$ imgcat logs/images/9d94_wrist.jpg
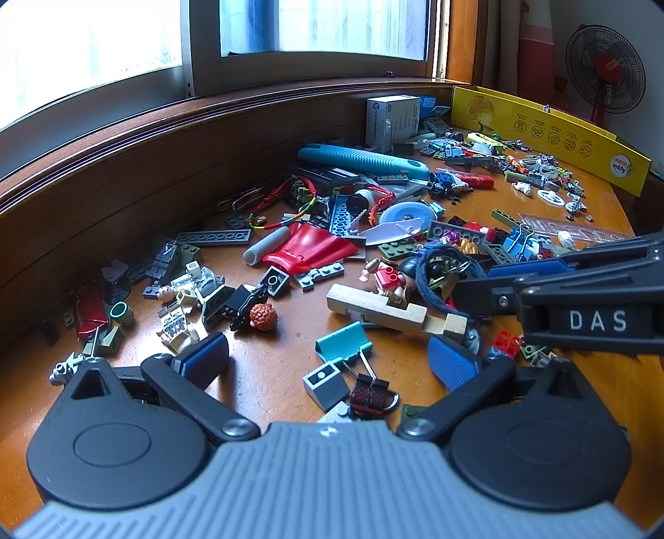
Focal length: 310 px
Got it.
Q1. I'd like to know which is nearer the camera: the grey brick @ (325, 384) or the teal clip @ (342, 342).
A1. the grey brick

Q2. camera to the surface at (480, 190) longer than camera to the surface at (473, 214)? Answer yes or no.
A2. yes

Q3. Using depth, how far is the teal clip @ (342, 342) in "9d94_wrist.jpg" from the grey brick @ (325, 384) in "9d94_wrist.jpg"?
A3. 2.7 cm

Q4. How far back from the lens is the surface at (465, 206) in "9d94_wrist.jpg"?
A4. 29.2 cm

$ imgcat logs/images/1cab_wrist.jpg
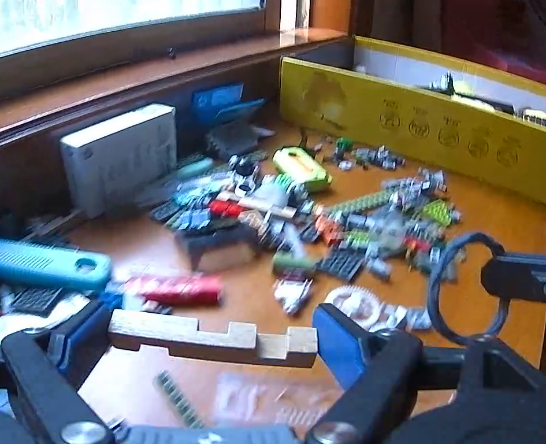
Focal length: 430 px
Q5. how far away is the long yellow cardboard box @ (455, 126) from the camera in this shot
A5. 49.5 cm

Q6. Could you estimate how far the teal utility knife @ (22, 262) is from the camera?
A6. 28.2 cm

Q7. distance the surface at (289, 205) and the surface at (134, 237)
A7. 14.9 cm

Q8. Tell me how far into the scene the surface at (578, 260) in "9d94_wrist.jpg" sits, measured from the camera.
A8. 12.5 cm

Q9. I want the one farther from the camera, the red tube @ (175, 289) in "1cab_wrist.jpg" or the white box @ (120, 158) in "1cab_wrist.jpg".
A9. the white box

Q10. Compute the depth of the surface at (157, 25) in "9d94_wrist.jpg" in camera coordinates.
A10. 26.4 cm

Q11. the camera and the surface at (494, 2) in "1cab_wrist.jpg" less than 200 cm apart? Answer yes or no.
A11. yes

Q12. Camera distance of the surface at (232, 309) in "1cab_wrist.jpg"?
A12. 30.2 cm

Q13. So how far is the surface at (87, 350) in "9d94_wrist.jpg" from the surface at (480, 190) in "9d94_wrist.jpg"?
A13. 39.8 cm

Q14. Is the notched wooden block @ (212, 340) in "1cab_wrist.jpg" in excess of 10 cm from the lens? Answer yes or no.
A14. yes

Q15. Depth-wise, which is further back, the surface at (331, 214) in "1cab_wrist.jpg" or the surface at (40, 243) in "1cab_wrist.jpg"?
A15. the surface at (331, 214) in "1cab_wrist.jpg"

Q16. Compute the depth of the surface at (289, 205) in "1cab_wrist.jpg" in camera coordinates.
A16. 41.4 cm

